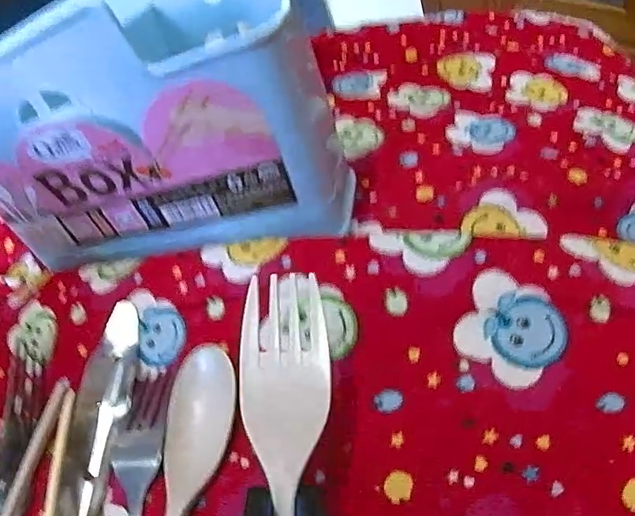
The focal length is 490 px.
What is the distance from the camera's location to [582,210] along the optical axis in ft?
0.65

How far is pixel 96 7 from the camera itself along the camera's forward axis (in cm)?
13.8

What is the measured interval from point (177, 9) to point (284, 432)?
0.19 meters

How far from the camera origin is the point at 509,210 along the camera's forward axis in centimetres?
20.5

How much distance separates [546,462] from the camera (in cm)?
12.3

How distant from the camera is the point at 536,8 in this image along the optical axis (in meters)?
1.07

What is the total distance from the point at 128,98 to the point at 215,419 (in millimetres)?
124

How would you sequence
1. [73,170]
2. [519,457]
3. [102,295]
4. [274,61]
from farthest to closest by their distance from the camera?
[102,295], [73,170], [274,61], [519,457]

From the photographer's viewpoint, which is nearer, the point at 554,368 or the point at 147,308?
the point at 554,368

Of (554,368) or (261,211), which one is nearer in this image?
(554,368)

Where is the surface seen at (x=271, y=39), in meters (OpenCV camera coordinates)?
(-0.014, -0.078, 0.158)

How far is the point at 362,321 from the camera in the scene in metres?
0.17

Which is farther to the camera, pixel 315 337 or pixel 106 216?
pixel 106 216

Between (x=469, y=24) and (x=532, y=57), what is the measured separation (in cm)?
6.4

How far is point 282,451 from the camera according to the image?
115 millimetres

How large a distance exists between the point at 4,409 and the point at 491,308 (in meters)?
0.23

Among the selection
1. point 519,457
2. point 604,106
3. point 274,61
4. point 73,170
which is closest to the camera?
point 519,457

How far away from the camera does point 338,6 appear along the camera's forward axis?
136.0 centimetres

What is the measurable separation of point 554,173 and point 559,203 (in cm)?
2.2

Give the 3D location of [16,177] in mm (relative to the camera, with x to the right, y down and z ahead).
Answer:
(-142, -48, 201)

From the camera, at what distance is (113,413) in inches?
6.97

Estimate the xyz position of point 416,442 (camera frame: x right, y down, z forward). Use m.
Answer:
(0.032, 0.056, 0.140)

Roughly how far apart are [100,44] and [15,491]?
18.1cm
